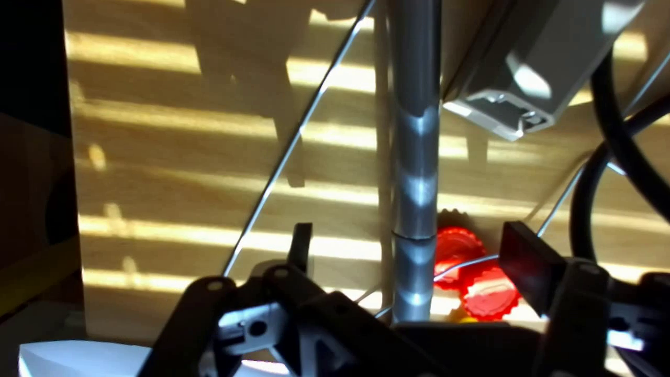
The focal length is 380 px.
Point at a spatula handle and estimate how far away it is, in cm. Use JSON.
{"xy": [416, 157], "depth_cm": 14.6}
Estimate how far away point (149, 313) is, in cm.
19.0
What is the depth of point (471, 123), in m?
0.174
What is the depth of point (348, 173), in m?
0.177
